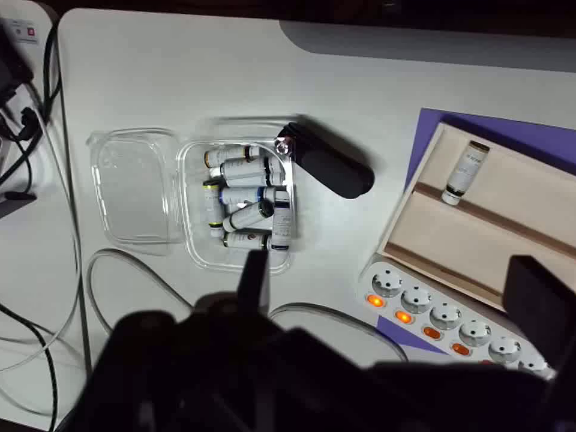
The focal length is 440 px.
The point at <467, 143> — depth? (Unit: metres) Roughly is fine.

Approximately 0.51 m.

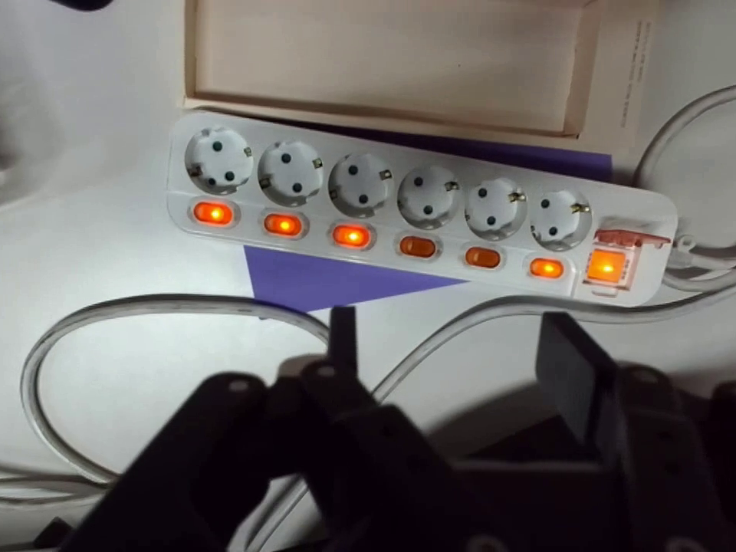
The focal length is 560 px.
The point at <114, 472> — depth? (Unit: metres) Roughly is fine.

Approximately 0.40 m.

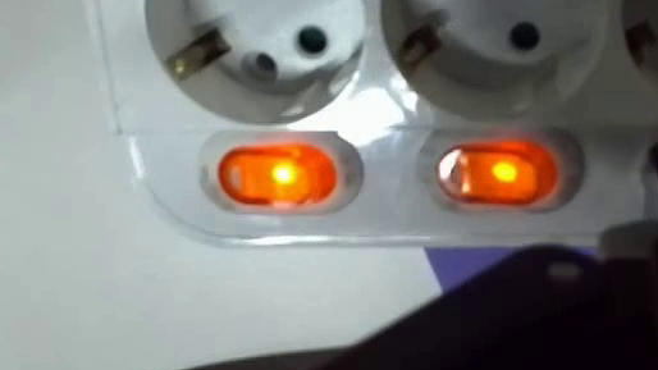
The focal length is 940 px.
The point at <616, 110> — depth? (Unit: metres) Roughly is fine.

Approximately 0.16 m.

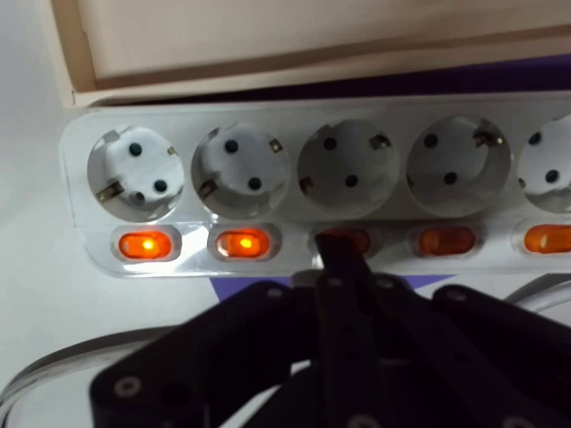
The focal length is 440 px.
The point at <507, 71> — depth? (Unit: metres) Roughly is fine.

Approximately 0.19 m.

